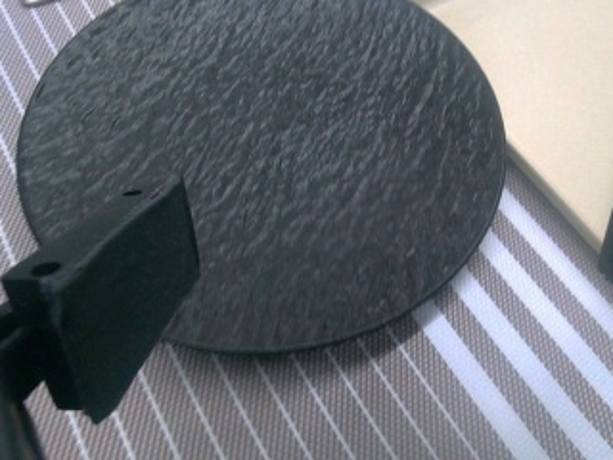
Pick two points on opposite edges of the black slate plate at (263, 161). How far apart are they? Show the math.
Physical span ~ 20.4 cm
Opposite edges: (18, 176), (504, 176)
Span in pixels = 504 - 18 = 486 px
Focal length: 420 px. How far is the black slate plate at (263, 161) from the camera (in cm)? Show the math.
Depth = focal length * physical span / span in pixels = 420 * 20.4 / 486 = 17.6 cm
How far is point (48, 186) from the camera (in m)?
0.17
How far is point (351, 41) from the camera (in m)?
0.22
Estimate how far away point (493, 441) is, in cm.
15.9
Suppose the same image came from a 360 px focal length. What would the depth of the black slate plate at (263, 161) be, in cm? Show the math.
Depth = focal length * physical span / span in pixels = 360 * 20.4 / 486 = 15.1 cm
